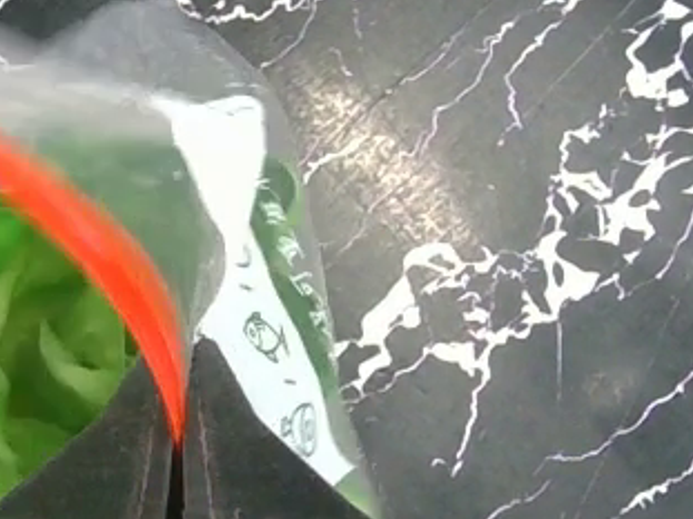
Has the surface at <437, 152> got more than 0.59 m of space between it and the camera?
No
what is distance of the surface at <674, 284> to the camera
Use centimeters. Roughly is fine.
40 cm
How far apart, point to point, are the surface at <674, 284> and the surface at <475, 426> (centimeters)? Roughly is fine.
9 cm
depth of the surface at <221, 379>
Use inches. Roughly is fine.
5 in
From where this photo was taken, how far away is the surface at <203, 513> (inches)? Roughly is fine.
3 in
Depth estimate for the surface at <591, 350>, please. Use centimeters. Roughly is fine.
40 cm
